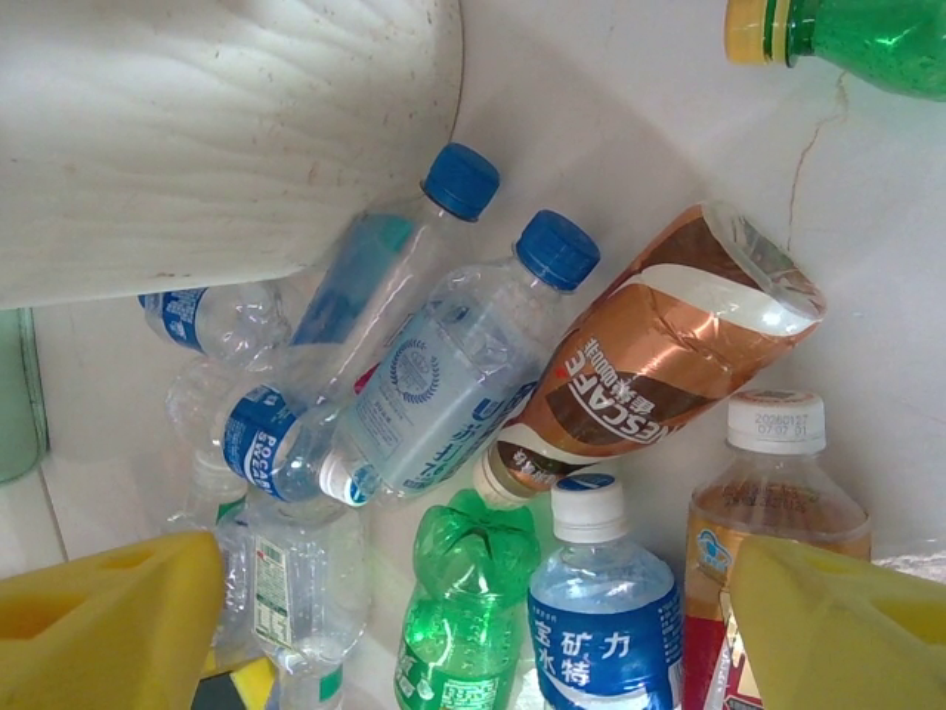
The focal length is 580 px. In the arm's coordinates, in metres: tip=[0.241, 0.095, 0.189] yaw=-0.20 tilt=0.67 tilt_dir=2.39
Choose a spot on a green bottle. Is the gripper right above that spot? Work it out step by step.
Green bottle: pixel (475, 550)
Spot straight below the gripper: (687, 411)
Offset right in the image ≈ -0.089 m
Offset up in the image ≈ -0.077 m
Image right, in the arm's axes = (cos(yaw), sin(yaw)) = (cos(-0.20), sin(-0.20)) = (0.980, -0.199)
Image up, in the arm's axes = (-sin(yaw), cos(yaw)) = (0.199, 0.980)
Move = offset right * image right + offset up * image up = -0.089 * (0.980, -0.199) + (-0.077) * (0.199, 0.980) = (-0.103, -0.058) m
Goal = tip + move = (0.241, 0.095) + (-0.103, -0.058) = (0.138, 0.037) m
Length of the move = sqrt((-0.103)^2 + (-0.058)^2) = 0.118 m
Lined up (within 0.02 m)? 0.118 >= 0.02, so no
